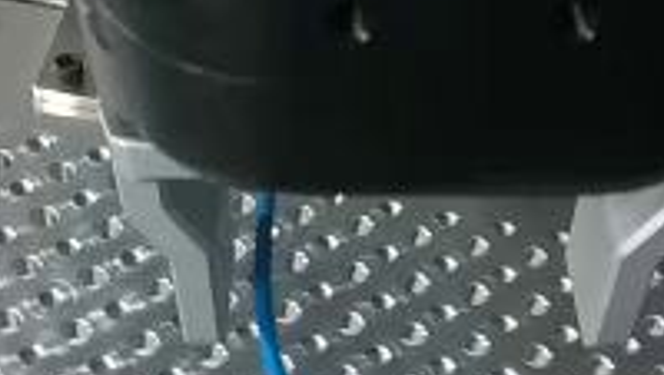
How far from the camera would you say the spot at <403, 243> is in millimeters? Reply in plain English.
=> 337 millimeters or so.
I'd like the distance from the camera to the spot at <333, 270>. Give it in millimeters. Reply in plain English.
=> Depth: 324 millimeters.
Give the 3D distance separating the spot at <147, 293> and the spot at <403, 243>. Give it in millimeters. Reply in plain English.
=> About 86 millimeters, straight-line.
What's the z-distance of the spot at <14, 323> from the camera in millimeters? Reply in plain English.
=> Depth: 297 millimeters.
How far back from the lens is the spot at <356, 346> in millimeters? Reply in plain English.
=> Roughly 306 millimeters from the viewpoint.
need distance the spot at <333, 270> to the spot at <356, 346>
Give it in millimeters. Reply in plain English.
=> That's roughly 29 millimeters.
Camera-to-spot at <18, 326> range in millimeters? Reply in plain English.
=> Depth: 293 millimeters.
